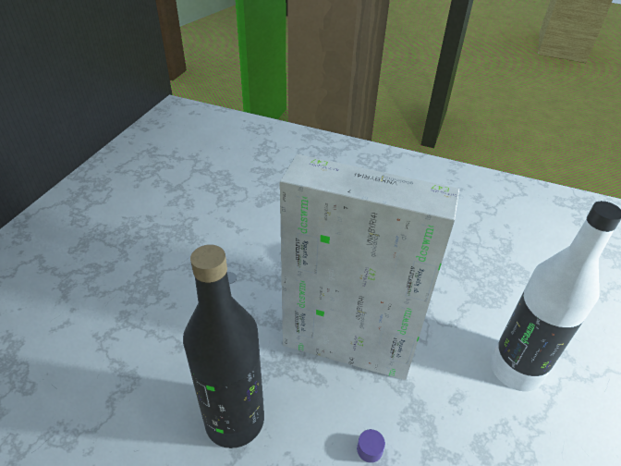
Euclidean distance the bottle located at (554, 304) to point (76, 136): 91cm
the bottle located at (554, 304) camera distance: 56cm
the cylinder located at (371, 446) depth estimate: 60cm
